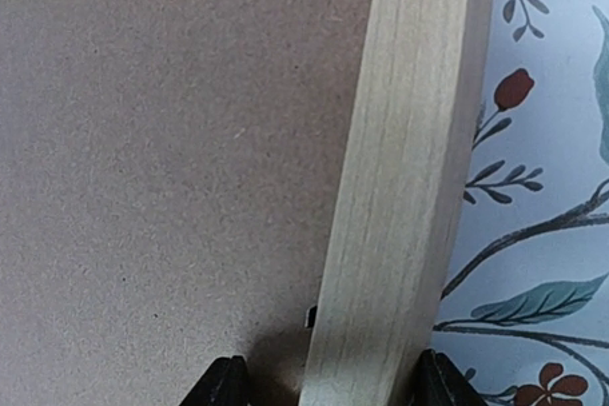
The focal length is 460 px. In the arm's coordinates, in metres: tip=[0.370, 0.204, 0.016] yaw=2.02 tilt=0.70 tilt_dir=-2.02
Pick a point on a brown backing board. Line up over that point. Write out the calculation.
Brown backing board: at (127, 139)
Where the gripper would land: (330, 377)
Offset right in the picture ≈ -0.065 m
Offset up in the picture ≈ 0.058 m
Picture right, in the arm's axes = (cos(yaw), sin(yaw)) = (cos(2.02), sin(2.02)) = (-0.434, 0.901)
Picture up, in the arm's axes = (-sin(yaw), cos(yaw)) = (-0.901, -0.434)
Move = offset right × picture right + offset up × picture up = -0.065 × (-0.434, 0.901) + 0.058 × (-0.901, -0.434) = (-0.024, -0.084) m
Target = tip + move = (0.370, 0.204) + (-0.024, -0.084) = (0.346, 0.120) m
Distance to move = √((-0.024)² + (-0.084)²) = 0.087 m
Lined up before moving (within 0.02 m)? 0.087 ≥ 0.02, so no
